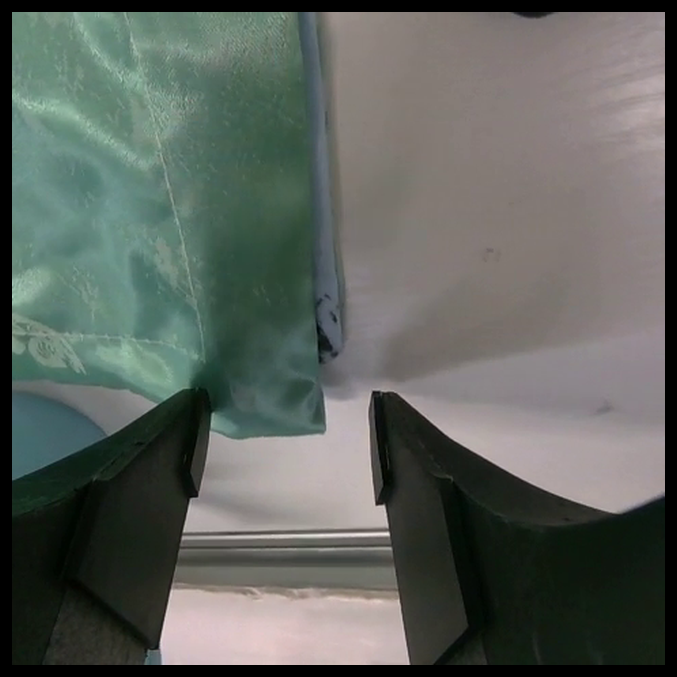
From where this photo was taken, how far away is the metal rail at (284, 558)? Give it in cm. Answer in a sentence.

The distance from the camera to the metal rail at (284, 558) is 25.1 cm.

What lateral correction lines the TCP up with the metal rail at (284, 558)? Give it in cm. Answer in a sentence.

The lateral move that lines the hand up with the metal rail at (284, 558) is 0.5 cm to the left.

